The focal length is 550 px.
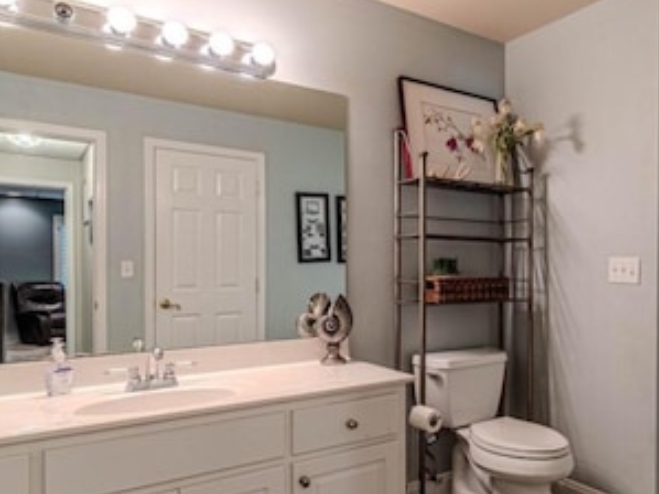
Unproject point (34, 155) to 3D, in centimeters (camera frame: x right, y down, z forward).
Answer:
(-89, -28, 212)

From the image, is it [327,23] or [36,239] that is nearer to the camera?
[36,239]

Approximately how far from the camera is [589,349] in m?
2.37

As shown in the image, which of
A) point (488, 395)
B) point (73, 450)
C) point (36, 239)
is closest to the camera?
point (73, 450)

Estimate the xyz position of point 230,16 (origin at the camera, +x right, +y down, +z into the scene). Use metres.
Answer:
(-0.34, -0.89, 2.40)

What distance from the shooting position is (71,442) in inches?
63.2

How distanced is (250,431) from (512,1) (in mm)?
2143

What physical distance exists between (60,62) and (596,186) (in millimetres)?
2095

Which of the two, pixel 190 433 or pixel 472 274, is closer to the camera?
pixel 190 433

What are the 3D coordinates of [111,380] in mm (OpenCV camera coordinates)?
(-703, 468, 2143)

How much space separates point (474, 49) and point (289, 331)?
1.75 metres

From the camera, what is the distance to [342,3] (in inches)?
102

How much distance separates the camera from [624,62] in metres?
2.25

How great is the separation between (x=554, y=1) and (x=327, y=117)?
3.87 feet

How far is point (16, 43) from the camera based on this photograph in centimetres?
210

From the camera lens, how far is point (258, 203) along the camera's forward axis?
7.72ft

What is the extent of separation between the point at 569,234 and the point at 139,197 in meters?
1.82

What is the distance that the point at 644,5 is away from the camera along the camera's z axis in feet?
7.10

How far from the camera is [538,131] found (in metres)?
2.65

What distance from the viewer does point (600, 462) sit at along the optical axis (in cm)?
228

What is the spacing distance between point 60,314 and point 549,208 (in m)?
2.07

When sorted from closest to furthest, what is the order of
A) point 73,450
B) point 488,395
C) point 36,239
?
1. point 73,450
2. point 36,239
3. point 488,395
